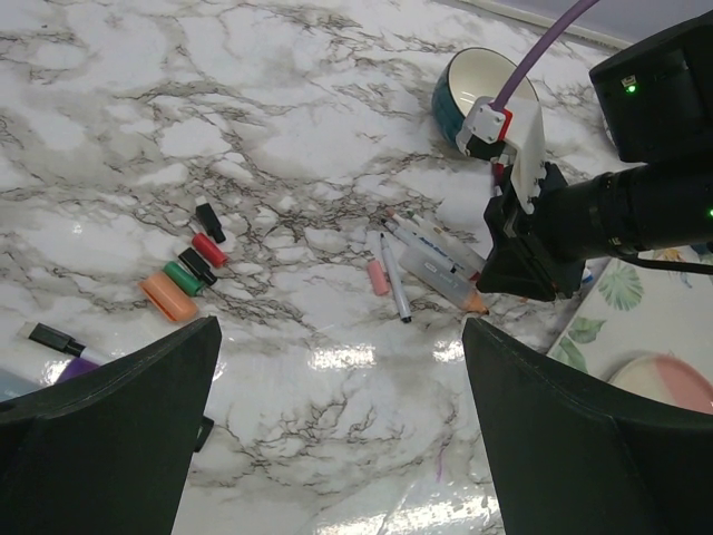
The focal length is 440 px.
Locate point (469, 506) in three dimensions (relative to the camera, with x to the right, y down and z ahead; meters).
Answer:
(0.094, 0.199, 0.369)

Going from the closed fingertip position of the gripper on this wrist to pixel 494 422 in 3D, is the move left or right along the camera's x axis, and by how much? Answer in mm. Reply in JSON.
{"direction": "right", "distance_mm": 43}

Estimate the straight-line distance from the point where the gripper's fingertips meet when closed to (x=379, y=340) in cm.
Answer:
24.2

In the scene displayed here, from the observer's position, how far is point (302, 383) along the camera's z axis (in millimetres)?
353

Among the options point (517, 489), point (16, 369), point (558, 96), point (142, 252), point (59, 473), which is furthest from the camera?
point (558, 96)

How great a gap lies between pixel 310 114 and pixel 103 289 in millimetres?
247

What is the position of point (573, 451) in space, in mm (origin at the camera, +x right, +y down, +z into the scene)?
(37, 31, 74)

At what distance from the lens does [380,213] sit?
0.427m

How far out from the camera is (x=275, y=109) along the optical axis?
42.2 centimetres

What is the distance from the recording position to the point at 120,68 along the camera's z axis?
1.249 ft

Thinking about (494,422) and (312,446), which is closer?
(494,422)

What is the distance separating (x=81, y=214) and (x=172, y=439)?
0.290 m

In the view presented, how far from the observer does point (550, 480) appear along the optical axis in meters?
0.084

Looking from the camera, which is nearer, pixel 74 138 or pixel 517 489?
pixel 517 489

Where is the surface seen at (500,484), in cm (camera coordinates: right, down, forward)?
(3.7, 5.5, 11.3)

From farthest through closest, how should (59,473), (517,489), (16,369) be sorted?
(16,369)
(517,489)
(59,473)

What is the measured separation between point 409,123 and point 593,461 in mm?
450

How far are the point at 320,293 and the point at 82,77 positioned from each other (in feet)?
0.895

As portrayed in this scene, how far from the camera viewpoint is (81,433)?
3.03 inches

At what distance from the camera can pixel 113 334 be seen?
31.7 cm

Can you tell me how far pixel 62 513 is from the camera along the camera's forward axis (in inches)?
2.87

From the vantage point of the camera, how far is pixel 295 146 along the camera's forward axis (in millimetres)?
416

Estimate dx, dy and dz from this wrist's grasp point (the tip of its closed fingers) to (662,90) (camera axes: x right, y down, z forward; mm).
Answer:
(168, -116, 81)

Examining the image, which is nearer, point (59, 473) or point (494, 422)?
point (59, 473)

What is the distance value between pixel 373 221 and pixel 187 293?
0.181 m

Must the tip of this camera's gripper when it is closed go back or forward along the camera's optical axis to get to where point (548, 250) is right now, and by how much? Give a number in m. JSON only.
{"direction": "forward", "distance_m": 0.162}

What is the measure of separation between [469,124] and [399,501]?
0.293 m
